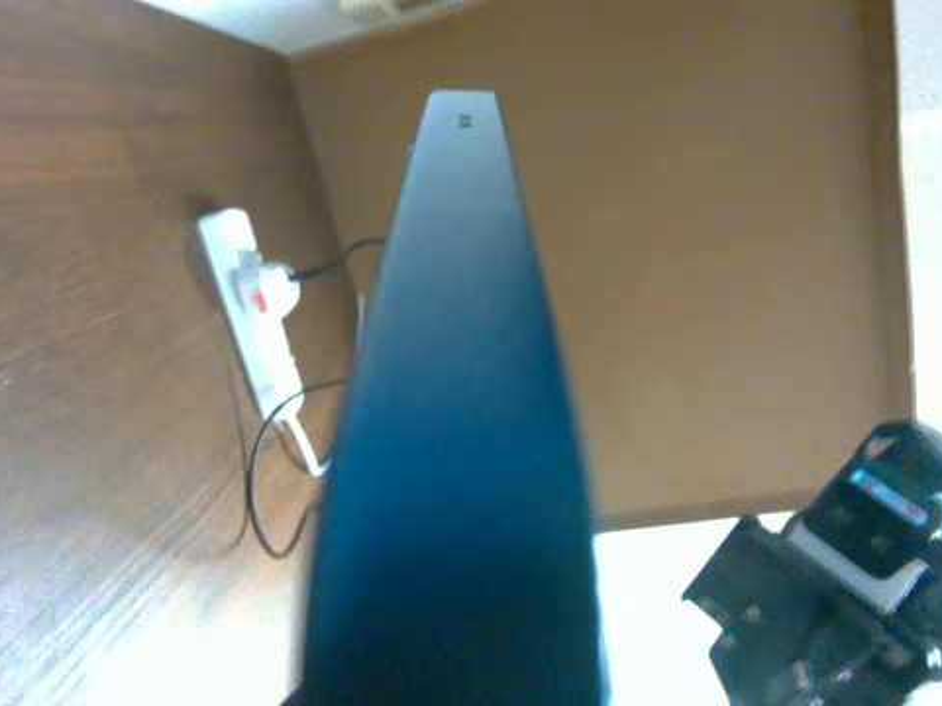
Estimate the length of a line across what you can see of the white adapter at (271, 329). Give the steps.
Physical size ≈ 30.0 cm
Endpoints: (232, 208), (318, 473)
Size in pixels = √((318 - 232)² + (473 - 208)²) = 279 px
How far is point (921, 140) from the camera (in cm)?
218.1
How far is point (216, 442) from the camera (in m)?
0.538
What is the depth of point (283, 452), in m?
0.657
